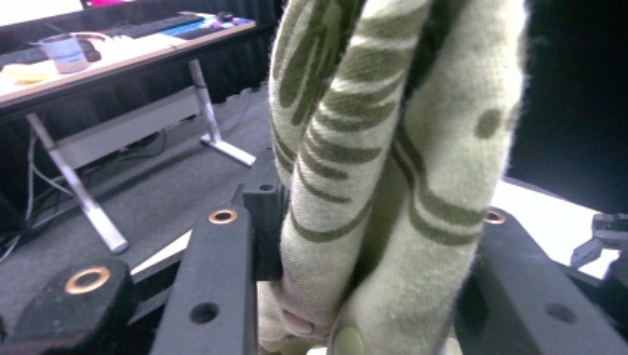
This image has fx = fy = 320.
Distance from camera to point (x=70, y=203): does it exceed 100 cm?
yes
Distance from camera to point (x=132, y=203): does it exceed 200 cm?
no
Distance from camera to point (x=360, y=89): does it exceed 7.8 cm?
no
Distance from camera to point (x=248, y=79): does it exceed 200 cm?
yes
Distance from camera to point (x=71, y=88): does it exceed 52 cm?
yes
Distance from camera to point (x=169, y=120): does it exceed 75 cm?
yes
